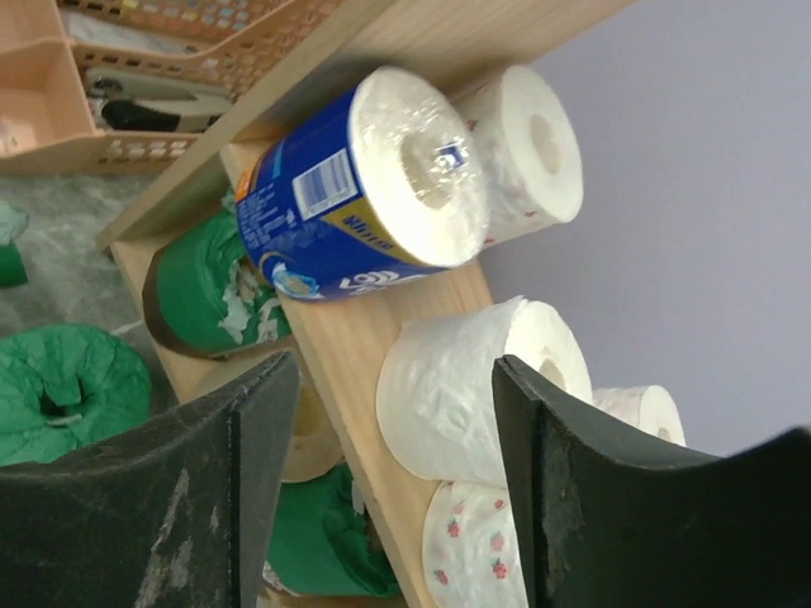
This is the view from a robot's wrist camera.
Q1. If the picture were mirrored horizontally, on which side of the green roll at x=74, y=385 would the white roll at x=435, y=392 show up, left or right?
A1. left

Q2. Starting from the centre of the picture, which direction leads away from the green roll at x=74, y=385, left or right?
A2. right

